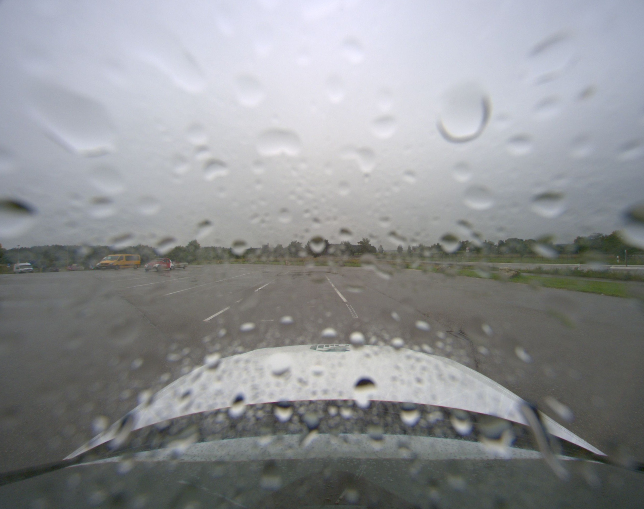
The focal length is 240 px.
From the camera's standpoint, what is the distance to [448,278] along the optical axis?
13.9 m

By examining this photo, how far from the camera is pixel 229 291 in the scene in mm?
10485

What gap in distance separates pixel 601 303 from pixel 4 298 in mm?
20573

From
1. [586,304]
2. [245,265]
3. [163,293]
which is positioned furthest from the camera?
[245,265]

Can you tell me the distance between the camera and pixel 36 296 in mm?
9715

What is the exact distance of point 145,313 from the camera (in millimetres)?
6683

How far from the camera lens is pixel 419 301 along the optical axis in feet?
24.9

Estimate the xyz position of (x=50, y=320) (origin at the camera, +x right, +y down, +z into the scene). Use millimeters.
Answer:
(-6882, 1652, 5999)

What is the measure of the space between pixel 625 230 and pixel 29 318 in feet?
185

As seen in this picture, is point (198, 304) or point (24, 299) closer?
point (198, 304)

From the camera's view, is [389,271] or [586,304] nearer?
[586,304]

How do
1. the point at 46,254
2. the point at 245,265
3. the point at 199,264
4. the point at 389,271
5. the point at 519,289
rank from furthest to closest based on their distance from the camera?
the point at 46,254, the point at 199,264, the point at 245,265, the point at 389,271, the point at 519,289

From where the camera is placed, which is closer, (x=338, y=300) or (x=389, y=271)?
(x=338, y=300)

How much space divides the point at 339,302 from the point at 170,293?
24.7 ft

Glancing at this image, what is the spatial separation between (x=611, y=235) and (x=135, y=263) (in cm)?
7083

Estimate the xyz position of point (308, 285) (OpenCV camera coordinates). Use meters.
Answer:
(-0.92, 1.64, 12.44)

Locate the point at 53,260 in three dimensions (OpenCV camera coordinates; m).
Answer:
(-86.30, 2.21, 76.03)

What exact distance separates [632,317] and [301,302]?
25.7 ft

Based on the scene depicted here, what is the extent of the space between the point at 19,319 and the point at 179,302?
359 centimetres

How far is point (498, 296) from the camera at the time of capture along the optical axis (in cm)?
787

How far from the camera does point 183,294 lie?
32.6 ft

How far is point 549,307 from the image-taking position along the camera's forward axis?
6271 millimetres

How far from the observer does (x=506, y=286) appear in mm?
10162
